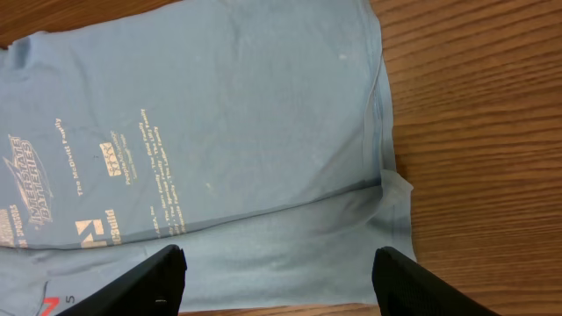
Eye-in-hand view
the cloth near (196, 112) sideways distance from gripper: Left 0.090 metres.
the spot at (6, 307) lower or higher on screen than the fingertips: Lower.
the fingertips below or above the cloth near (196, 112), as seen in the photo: Below.
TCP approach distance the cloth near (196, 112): 0.227 metres.
